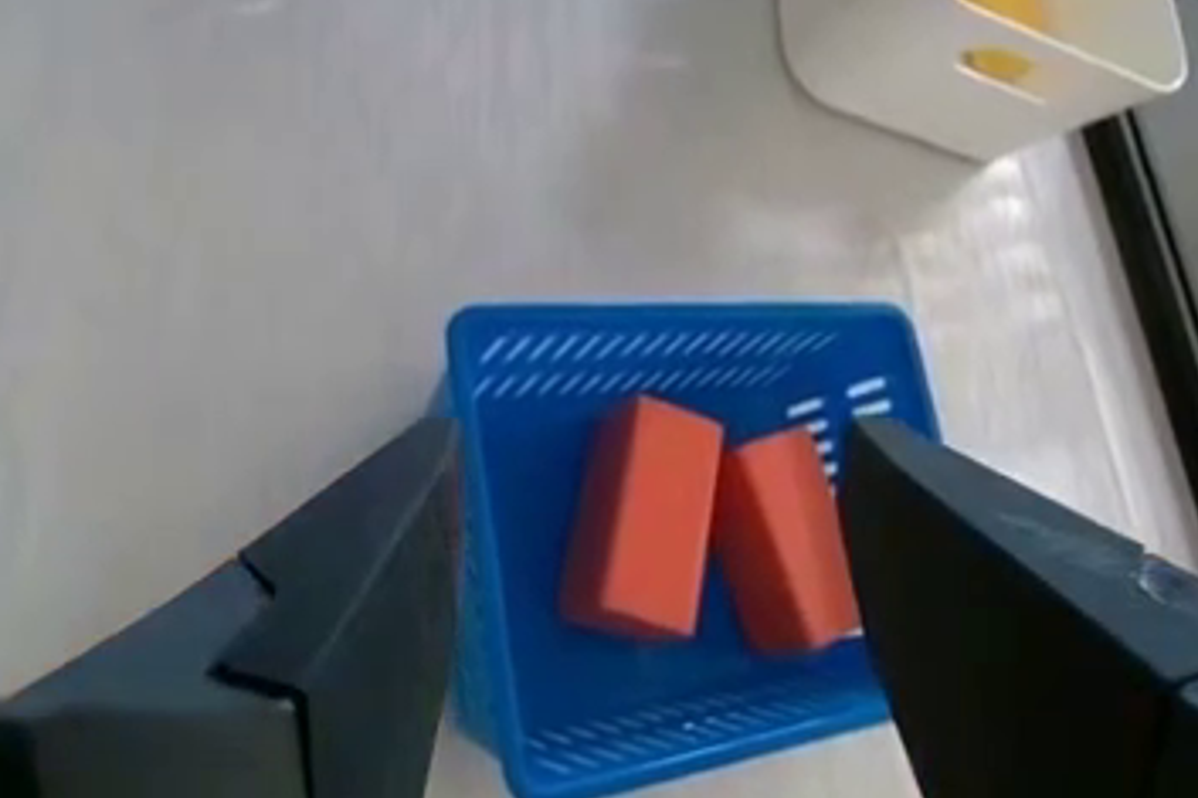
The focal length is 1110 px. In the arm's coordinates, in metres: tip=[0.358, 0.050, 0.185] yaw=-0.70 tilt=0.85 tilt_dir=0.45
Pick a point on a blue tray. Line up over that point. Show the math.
Blue tray: at (666, 368)
Spot straight below the gripper: (288, 636)
Error right in the image ≈ 0.098 m
Error up in the image ≈ 0.077 m
Image right, in the arm's axes = (cos(yaw), sin(yaw)) = (cos(-0.70), sin(-0.70)) = (0.765, -0.644)
Image up, in the arm's axes = (-sin(yaw), cos(yaw)) = (0.644, 0.765)
Move = error right × image right + error up × image up = 0.098 × (0.765, -0.644) + 0.077 × (0.644, 0.765) = (0.125, -0.004) m
Goal = tip + move = (0.358, 0.050) + (0.125, -0.004) = (0.483, 0.046) m
Distance to move = √(0.125² + (-0.004)²) = 0.125 m
Lined up already (within 0.02 m)? 0.125 ≥ 0.02, so no
